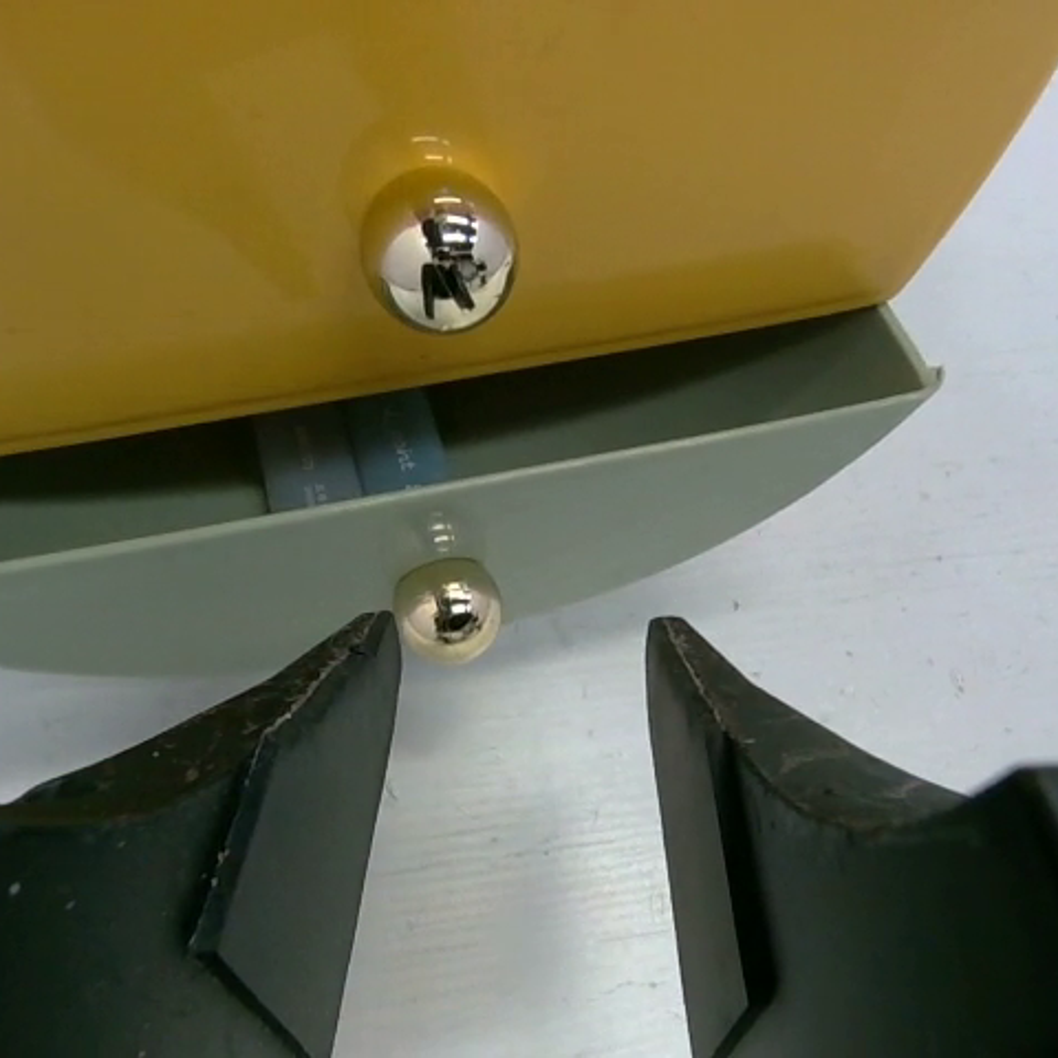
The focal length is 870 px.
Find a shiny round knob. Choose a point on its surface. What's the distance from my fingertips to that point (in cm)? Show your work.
Where the fingertips would meet: at (518, 634), depth ~ 14.9 cm
Shiny round knob: at (446, 600), depth ~ 15.8 cm
Forward = object depth - fingertip depth = 15.8 - 14.9 = 0.9 cm
Right of the fingertips ~ -1.4 cm
Down from the fingertips ~ -0.5 cm
Distance = sqrt(forward**2 + right**2 + down**2) = sqrt(0.9**2 + (-1.4)**2 + (-0.5)**2) = 1.7 cm
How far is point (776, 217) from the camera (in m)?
0.145
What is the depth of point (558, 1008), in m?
0.202
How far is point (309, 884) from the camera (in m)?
0.101
